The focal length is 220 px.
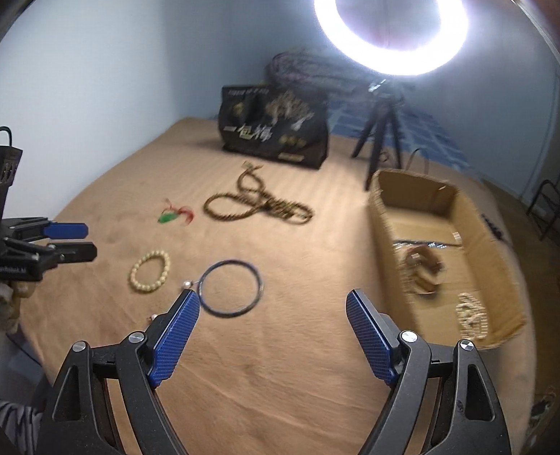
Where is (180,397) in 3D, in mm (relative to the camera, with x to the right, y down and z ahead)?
(-88, 152, 140)

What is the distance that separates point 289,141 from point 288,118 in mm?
45

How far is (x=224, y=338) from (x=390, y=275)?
0.576ft

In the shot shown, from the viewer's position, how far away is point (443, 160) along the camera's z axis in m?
0.534

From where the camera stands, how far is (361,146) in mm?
439

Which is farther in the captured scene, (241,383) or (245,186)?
(245,186)

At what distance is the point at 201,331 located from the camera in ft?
0.627

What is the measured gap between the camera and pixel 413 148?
1.891 ft

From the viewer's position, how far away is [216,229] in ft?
0.958

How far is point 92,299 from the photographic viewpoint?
0.661 ft

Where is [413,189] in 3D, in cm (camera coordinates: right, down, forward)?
(21.2, -6.0, 30.3)

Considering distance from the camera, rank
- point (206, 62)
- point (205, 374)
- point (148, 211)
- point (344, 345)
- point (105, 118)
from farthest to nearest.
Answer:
1. point (206, 62)
2. point (105, 118)
3. point (148, 211)
4. point (344, 345)
5. point (205, 374)

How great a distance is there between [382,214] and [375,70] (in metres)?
0.266

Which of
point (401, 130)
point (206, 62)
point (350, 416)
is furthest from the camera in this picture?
point (401, 130)

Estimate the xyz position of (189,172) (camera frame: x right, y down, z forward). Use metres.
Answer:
(-0.178, -0.111, 0.407)

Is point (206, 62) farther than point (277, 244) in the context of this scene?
Yes

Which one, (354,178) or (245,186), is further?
(354,178)

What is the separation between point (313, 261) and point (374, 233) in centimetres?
9.8

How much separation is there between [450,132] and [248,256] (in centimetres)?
172.6

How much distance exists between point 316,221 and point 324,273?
0.285 ft

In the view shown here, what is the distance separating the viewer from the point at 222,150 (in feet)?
1.553

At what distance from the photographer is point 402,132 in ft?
2.270

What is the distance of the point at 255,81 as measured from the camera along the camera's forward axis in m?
0.956
